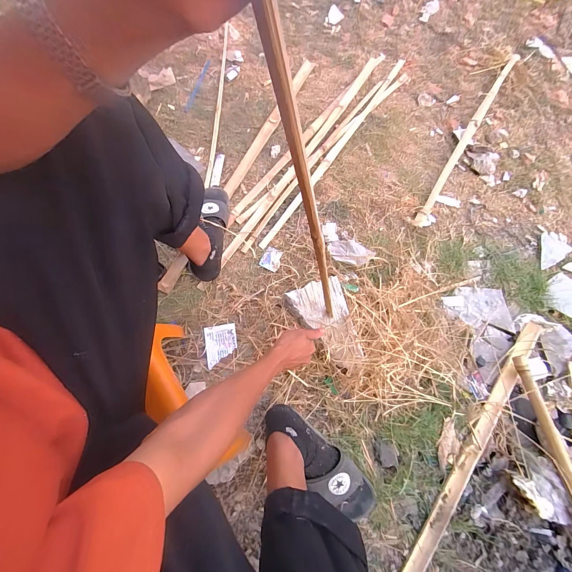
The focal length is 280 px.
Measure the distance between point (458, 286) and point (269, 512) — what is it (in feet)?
2.214

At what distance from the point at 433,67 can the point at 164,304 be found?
1.175 metres

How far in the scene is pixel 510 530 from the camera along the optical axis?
57.5 cm

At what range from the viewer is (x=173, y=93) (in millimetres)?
916

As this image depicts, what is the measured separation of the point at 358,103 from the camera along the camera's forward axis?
896 mm

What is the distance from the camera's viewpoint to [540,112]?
36.49 inches

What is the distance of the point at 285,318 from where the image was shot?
0.661 metres

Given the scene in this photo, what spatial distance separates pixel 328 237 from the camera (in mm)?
762

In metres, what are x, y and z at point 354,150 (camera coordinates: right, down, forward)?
(0.209, -0.410, 0.846)

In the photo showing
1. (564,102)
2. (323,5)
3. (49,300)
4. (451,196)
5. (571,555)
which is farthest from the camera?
(323,5)

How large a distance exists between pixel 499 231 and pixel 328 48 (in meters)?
0.845

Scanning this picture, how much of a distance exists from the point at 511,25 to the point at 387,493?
156.1 centimetres

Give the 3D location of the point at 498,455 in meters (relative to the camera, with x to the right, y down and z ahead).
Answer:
(0.470, 0.374, 0.617)

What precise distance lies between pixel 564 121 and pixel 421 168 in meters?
0.542

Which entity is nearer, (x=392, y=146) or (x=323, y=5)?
(x=392, y=146)

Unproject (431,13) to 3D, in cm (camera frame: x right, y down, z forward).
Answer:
(53.2, -99.7, 101.8)

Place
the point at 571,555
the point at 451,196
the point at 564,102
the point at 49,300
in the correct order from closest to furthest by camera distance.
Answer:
the point at 49,300 < the point at 571,555 < the point at 451,196 < the point at 564,102

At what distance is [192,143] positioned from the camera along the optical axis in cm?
87.0

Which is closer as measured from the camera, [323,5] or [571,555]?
[571,555]

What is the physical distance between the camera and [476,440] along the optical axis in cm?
61.2

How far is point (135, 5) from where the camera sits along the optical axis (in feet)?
0.491

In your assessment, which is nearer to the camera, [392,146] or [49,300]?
[49,300]

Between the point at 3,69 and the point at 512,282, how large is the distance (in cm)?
97.1
